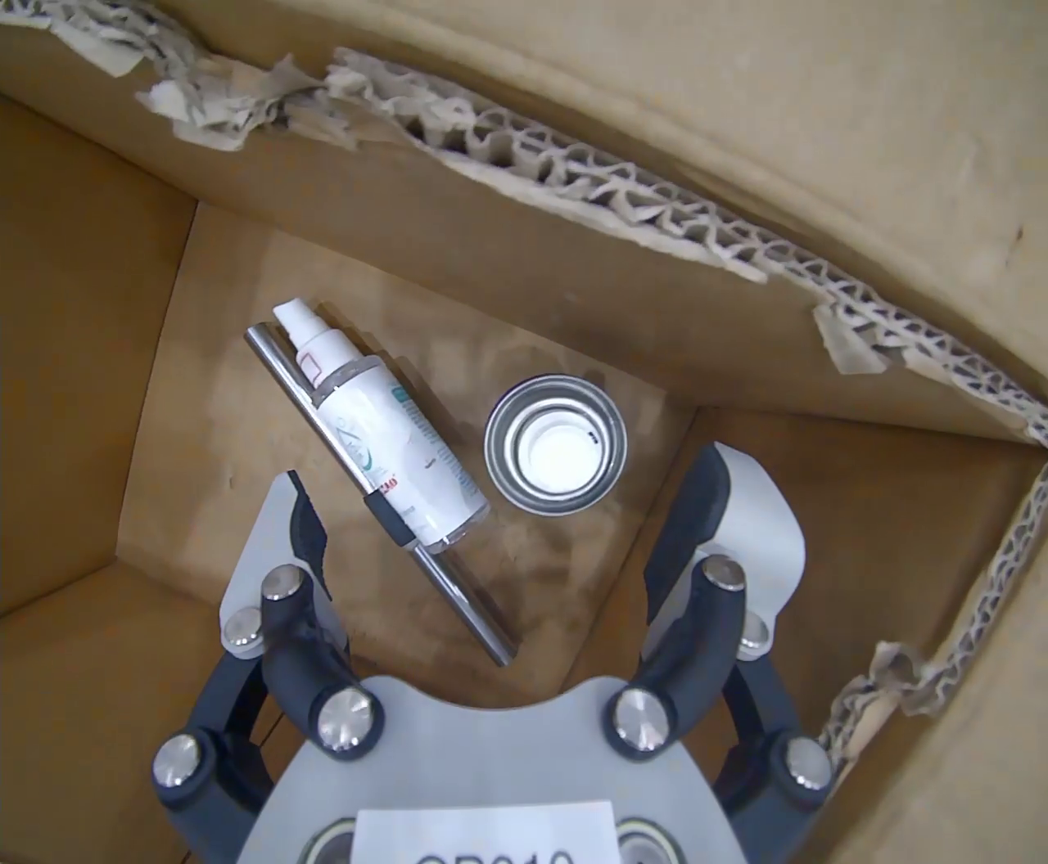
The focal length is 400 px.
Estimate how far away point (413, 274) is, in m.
0.191
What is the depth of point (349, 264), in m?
0.211
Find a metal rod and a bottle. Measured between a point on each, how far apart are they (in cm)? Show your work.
Metal rod: at (259, 337), depth ≈ 19.6 cm
Bottle: at (358, 397), depth ≈ 18.4 cm
Gap across the image ≈ 6.4 cm
Depth gap = 19.6 - 18.4 = 1.2 cm
Straight-line distance = √(gap across the image² + depth gap²) = √(6.4² + 1.2²) = 6.5 cm
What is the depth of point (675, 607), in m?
0.077
